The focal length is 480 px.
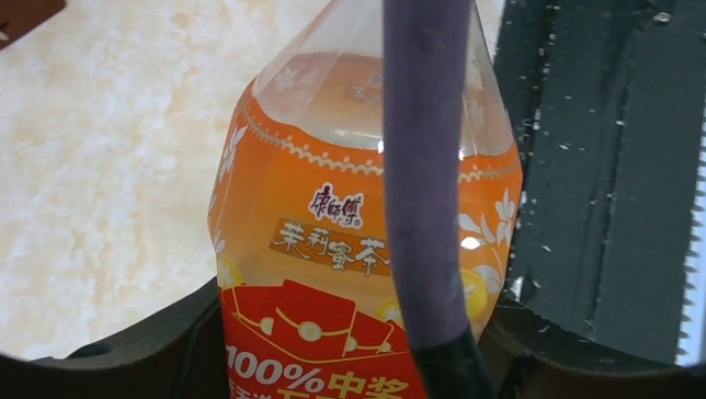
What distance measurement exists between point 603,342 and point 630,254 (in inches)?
2.49

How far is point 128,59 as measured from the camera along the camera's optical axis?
42.4cm

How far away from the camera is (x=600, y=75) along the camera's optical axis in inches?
14.18

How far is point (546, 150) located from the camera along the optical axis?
356mm

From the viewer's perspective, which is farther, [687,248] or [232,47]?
[232,47]

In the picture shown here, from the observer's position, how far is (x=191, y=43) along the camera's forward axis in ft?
1.37

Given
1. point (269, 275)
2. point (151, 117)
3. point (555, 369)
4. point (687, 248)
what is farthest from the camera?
point (151, 117)

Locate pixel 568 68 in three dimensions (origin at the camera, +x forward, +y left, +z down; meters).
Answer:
(0.365, -0.165, -0.101)

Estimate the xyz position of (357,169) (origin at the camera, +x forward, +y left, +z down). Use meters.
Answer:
(0.084, -0.001, -0.005)

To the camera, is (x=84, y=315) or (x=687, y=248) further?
(x=84, y=315)

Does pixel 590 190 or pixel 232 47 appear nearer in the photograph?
pixel 590 190

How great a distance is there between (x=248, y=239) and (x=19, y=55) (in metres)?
0.48

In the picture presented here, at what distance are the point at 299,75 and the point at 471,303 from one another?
0.05 meters

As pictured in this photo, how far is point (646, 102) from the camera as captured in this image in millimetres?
349

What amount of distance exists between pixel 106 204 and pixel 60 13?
20.1 centimetres

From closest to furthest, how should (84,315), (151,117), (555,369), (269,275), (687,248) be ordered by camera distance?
(555,369)
(269,275)
(687,248)
(84,315)
(151,117)

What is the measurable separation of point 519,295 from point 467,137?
0.28 m

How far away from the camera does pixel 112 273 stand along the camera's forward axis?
384 millimetres

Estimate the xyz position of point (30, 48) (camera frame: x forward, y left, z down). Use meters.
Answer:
(0.441, 0.308, -0.143)

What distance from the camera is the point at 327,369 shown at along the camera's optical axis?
95mm

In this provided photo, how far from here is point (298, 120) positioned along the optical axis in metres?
0.09

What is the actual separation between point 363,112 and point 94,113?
40.9 cm

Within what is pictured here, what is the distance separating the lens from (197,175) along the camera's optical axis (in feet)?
1.28
